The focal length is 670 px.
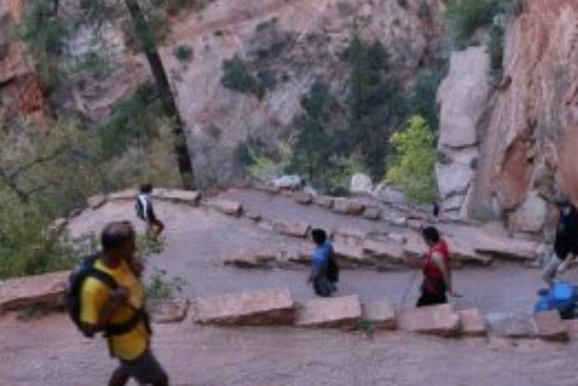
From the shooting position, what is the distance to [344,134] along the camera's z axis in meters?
32.7

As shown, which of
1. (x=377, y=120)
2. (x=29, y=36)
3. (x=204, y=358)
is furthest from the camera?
(x=377, y=120)

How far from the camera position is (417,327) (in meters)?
6.36

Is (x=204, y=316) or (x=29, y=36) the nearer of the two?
(x=204, y=316)

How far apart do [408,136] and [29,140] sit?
12.3 meters

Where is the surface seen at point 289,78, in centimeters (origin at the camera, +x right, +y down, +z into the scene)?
(5, -593, 3411)

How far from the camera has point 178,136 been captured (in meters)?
15.2

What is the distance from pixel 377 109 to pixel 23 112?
55.3ft

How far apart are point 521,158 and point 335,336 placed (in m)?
10.8

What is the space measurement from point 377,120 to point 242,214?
69.9ft

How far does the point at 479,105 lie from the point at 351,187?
575cm

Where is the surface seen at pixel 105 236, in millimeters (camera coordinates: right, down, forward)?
(-1150, 260, 4295)

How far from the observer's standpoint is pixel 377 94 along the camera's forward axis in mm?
34066

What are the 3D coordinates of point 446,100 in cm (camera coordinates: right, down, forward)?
(615, -362, 2563)

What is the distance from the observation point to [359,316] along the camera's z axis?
6.37m

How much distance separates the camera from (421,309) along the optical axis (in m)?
6.56

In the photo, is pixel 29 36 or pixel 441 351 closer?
pixel 441 351

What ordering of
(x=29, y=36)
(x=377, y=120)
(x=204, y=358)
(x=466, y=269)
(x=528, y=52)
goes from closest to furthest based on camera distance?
(x=204, y=358) → (x=466, y=269) → (x=29, y=36) → (x=528, y=52) → (x=377, y=120)

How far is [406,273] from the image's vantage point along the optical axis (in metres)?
10.3

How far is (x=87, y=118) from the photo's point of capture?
30947 millimetres

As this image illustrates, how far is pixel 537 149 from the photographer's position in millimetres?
14528

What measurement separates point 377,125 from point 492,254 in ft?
73.5
